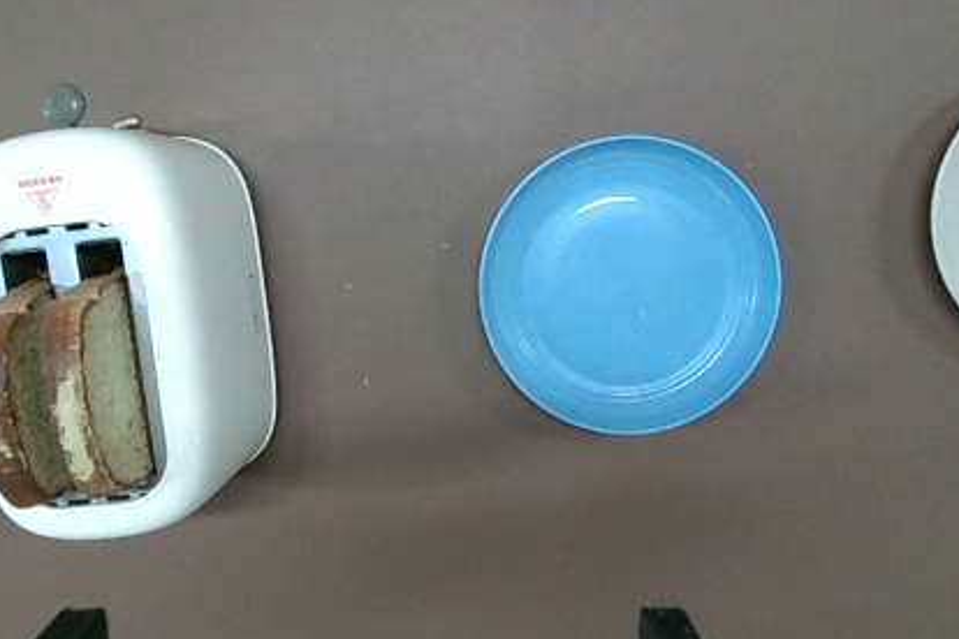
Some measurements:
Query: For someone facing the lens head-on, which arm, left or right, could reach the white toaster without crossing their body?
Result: right
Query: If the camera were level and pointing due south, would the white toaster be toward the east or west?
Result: east
